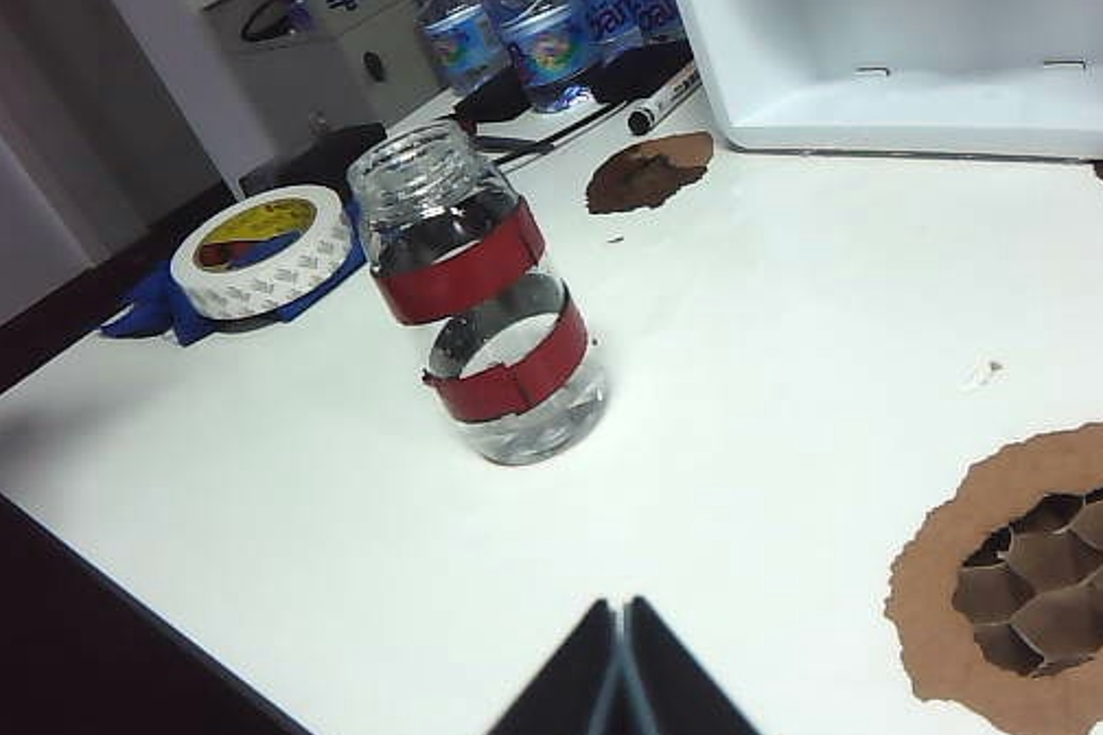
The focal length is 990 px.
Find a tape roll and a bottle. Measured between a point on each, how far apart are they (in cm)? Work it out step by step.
Tape roll: at (230, 272), depth ≈ 61.8 cm
Bottle: at (537, 14), depth ≈ 73.2 cm
Offset in the image plane ≈ 27.1 cm
Depth offset = 73.2 − 61.8 = 11.4 cm
Distance = √(offset in the image plane² + depth offset²) = √(27.1² + 11.4²) = 29.4 cm
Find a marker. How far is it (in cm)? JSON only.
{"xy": [648, 112], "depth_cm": 65.0}
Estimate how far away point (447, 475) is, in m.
0.420
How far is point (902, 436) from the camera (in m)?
0.332
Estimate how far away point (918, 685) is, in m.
0.256
